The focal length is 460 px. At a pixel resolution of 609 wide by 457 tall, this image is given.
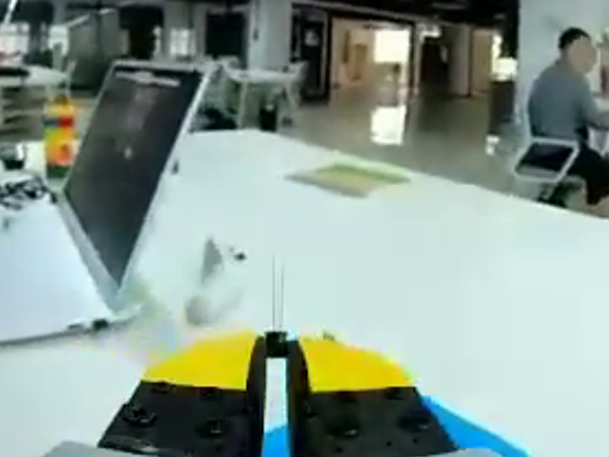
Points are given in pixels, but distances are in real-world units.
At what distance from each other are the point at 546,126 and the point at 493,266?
2.115m

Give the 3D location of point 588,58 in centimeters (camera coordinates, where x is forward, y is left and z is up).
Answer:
(225.3, -171.3, 89.8)

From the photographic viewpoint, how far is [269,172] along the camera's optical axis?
1018 mm

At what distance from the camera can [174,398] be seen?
0.264 ft

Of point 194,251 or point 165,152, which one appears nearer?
point 165,152

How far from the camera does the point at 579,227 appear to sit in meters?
0.720

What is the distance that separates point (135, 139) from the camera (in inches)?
18.37

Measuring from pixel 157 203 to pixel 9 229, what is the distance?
327 mm

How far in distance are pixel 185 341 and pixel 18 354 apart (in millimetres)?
154

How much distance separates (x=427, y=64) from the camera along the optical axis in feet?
14.071

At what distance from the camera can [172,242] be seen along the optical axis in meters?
0.623

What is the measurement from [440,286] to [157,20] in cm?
484.3

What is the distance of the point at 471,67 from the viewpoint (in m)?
4.209

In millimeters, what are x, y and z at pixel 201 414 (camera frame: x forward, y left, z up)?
(77, 17, -34)

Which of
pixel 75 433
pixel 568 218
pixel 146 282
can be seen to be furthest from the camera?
pixel 568 218

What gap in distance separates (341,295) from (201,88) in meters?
0.271

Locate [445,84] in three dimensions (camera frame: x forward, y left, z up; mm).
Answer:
(4329, -1427, 1383)

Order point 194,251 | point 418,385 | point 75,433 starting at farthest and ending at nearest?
point 194,251, point 418,385, point 75,433

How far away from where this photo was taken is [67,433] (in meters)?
0.277

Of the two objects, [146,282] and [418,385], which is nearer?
[418,385]

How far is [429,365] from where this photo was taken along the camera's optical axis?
398 millimetres

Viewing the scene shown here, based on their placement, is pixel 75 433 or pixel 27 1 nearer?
pixel 75 433

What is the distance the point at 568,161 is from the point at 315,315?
7.290 ft
